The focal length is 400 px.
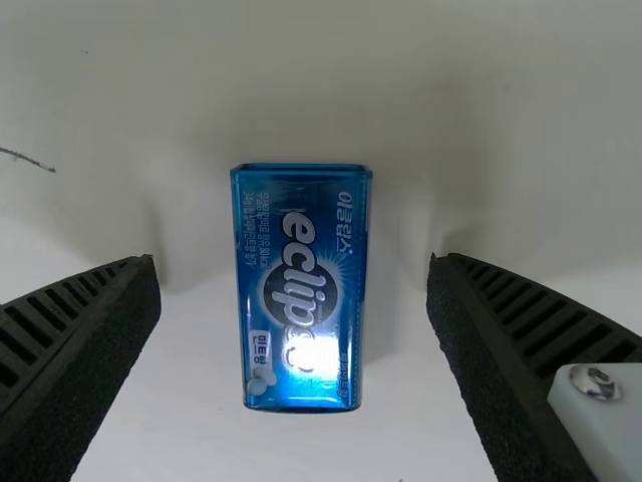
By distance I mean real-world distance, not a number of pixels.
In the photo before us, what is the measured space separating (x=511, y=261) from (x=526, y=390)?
75 millimetres

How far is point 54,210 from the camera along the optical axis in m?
0.129

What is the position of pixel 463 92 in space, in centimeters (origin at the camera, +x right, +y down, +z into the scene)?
(4.2, -4.3, 11.5)

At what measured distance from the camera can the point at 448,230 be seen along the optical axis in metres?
0.128

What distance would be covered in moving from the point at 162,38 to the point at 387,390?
0.139 metres

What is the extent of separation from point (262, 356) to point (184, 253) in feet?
0.144

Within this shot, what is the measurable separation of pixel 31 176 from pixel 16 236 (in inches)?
0.89

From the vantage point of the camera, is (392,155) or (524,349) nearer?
(524,349)

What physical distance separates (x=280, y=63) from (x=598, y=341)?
103 mm

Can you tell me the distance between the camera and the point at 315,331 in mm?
118

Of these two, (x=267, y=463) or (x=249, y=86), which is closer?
(x=249, y=86)

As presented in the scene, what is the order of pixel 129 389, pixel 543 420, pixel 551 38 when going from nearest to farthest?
pixel 543 420
pixel 551 38
pixel 129 389

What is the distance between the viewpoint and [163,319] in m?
0.141

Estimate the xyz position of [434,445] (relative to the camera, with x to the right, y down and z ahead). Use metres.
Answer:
(0.045, 0.081, 0.156)

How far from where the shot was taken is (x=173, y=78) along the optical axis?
11.5 cm

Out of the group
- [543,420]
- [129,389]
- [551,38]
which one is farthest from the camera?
[129,389]

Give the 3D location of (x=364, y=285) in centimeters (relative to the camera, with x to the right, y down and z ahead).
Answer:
(1.3, 1.3, 11.6)

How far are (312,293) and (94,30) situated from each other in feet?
0.322

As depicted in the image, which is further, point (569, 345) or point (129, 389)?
point (129, 389)

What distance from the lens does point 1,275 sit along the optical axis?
5.38 inches

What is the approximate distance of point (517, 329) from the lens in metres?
0.080

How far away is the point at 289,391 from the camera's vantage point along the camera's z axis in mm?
124

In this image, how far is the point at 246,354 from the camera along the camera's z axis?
121 millimetres
